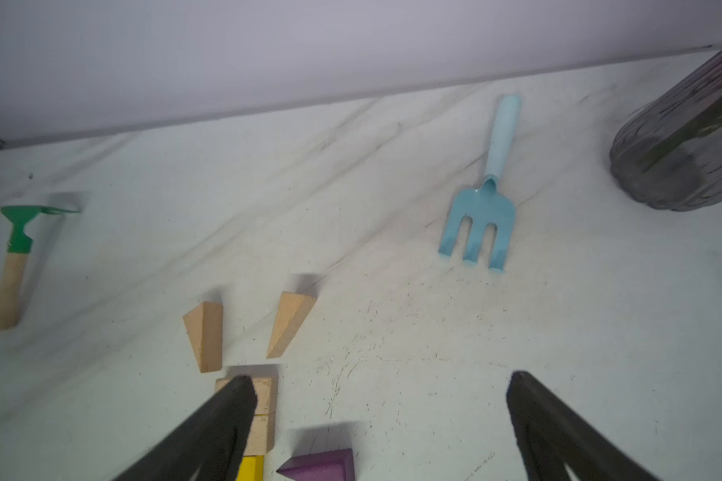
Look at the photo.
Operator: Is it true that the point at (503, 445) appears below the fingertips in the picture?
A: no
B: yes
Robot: B
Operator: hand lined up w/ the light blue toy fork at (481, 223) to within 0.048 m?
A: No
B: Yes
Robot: A
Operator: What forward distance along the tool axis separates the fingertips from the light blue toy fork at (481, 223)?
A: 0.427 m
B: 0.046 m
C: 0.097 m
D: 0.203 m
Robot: D
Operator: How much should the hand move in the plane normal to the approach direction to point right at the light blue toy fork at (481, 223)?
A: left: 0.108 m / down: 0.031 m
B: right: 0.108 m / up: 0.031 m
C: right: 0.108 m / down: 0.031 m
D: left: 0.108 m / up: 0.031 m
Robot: C
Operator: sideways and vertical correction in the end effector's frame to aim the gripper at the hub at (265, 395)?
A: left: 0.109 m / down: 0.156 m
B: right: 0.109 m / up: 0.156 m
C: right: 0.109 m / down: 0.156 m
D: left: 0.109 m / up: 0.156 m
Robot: A
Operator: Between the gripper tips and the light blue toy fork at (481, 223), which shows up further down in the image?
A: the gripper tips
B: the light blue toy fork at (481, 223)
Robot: A
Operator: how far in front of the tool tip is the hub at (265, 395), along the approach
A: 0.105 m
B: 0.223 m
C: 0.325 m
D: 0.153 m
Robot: A
